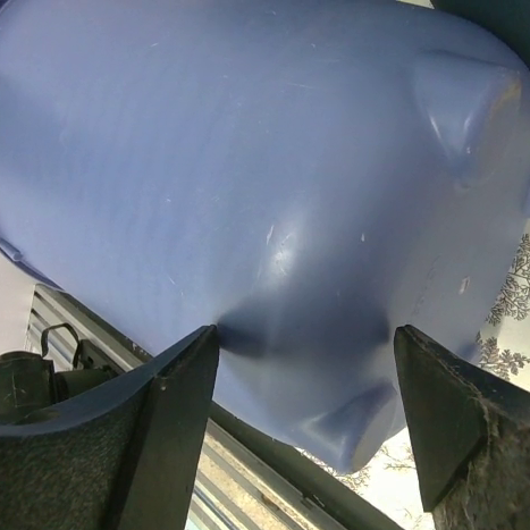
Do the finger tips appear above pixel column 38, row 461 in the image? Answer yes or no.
Yes.
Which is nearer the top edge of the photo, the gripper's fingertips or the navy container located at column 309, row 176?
The navy container located at column 309, row 176.
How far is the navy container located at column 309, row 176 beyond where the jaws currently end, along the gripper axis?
28 millimetres.
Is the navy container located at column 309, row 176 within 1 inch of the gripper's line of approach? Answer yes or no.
No.
